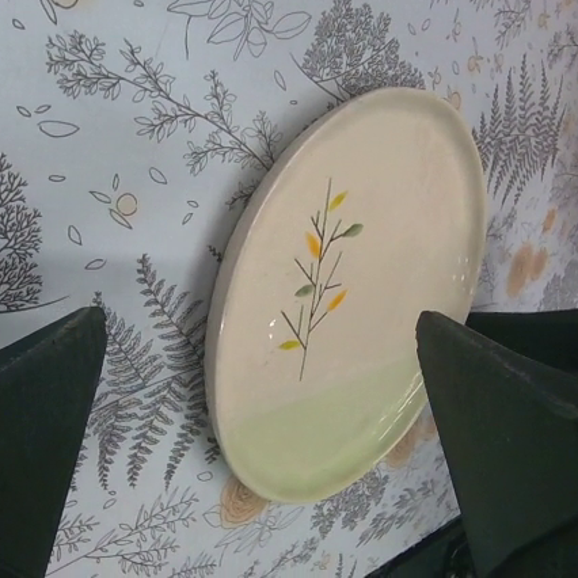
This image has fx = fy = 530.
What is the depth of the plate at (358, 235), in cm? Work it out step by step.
Real size ≈ 19.8 cm
Edge pixels: (250, 487), (433, 95)
Size in the image = √((433 - 250)² + (487 - 95)²) = 433 px
Distance = focal length × real size / size in the image = 530 × 19.8 / 433 = 24.2 cm
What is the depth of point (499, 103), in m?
0.327
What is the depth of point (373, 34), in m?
0.230
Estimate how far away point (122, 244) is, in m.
0.173
